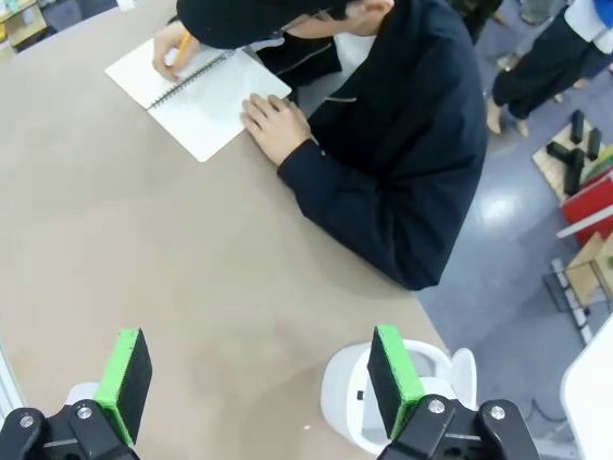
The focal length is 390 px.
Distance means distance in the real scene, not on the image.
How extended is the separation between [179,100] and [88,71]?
0.20 meters

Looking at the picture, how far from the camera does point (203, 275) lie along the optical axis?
53.9 cm

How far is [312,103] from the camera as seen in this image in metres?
0.69

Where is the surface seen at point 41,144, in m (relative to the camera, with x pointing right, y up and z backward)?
(-0.447, 0.150, -0.556)

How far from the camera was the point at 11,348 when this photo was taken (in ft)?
1.48

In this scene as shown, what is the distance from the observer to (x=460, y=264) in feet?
5.21

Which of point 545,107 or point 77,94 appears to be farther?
point 545,107

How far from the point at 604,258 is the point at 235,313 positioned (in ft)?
5.34

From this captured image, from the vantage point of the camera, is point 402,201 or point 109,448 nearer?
point 109,448

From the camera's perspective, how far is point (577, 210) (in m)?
1.71

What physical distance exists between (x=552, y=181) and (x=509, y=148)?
0.32m

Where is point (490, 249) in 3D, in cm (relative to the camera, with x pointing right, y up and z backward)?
(82.5, -8.3, -164.2)

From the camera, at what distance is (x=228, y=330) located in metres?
0.52

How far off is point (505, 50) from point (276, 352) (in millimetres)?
2437

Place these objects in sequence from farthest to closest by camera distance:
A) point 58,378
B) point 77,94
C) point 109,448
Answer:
1. point 77,94
2. point 58,378
3. point 109,448

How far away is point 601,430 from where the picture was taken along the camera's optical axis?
567 mm

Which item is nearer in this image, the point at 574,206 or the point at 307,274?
the point at 307,274

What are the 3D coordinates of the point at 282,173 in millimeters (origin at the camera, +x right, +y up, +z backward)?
(-36, 83, -576)

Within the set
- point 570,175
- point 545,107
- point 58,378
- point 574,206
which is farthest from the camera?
point 545,107

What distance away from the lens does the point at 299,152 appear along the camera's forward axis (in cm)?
56.8

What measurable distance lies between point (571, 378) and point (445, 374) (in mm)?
394

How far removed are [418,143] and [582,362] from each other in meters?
0.55

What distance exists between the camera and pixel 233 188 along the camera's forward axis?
588 millimetres
